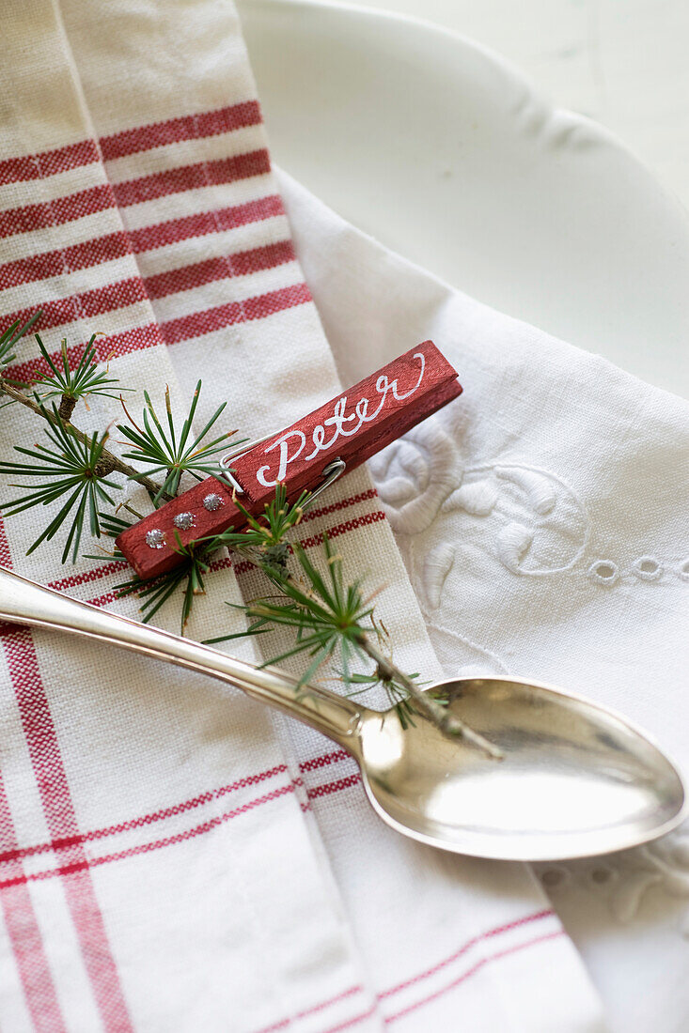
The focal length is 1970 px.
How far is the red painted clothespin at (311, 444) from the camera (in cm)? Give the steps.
Edge pixels: (129, 563), (452, 366)
True span ≈ 7.1 cm
Span in pixels = √((452 − 129)² + (563 − 366)²) = 378 px
Depth = focal length × true span ÷ span in pixels = 1970 × 7.1 ÷ 378 = 37.0 cm
